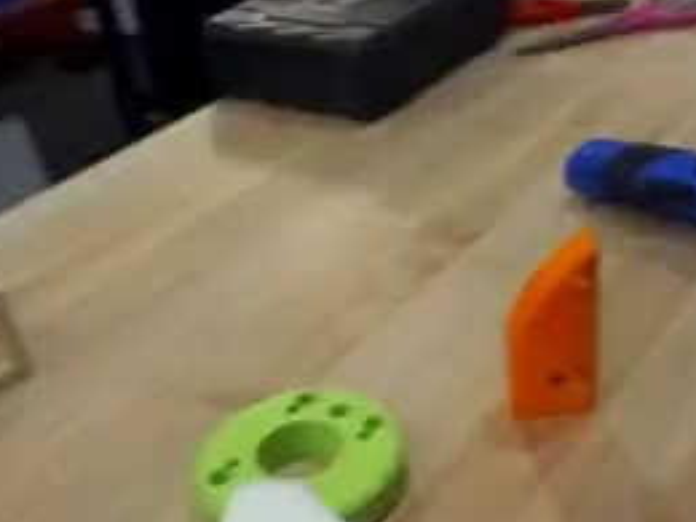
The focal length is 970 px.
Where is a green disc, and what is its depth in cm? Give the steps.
Location: (319, 435)
Edge pixels: (195, 466), (401, 459)
Size in the image = sqrt((401 - 195)**2 + (466 - 459)**2) = 206 px
Actual size ~ 8.8 cm
Depth = focal length * actual size / size in the image = 970 * 8.8 / 206 = 41.4 cm
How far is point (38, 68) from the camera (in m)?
3.375
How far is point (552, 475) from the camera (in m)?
0.425
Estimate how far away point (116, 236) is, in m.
0.626
